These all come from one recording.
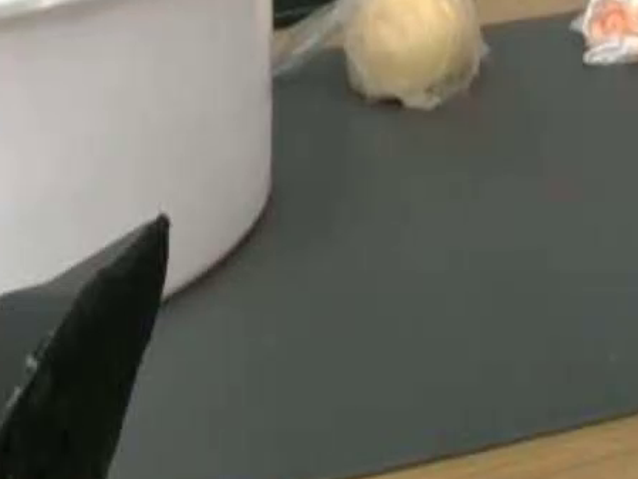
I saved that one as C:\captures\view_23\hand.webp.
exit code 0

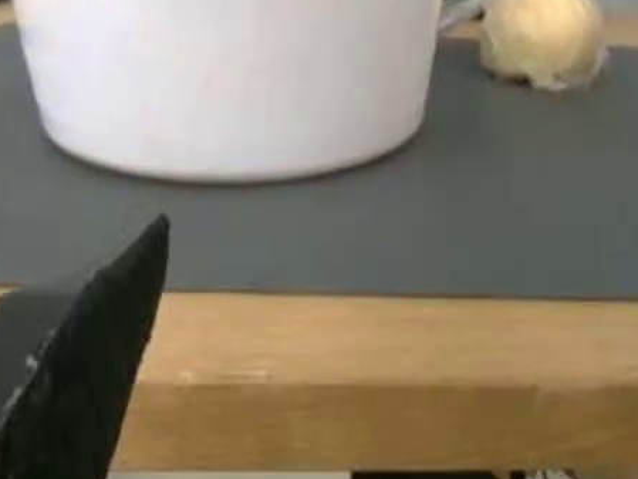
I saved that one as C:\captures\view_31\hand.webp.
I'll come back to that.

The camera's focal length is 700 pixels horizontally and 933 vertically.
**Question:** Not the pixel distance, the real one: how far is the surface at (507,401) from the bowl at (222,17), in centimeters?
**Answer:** 13.9

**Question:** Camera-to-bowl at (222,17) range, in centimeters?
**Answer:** 24.5

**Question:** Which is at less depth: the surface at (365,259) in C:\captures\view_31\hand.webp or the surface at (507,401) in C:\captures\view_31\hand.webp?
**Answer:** surface at (507,401) in C:\captures\view_31\hand.webp

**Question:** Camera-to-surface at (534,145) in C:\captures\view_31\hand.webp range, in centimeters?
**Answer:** 32.7

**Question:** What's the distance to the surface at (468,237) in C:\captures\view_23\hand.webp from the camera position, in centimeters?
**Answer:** 26.0

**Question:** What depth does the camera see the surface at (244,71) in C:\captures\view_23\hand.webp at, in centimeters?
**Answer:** 25.1

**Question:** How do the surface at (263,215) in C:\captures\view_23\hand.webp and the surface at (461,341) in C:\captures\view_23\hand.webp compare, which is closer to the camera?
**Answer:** surface at (461,341) in C:\captures\view_23\hand.webp

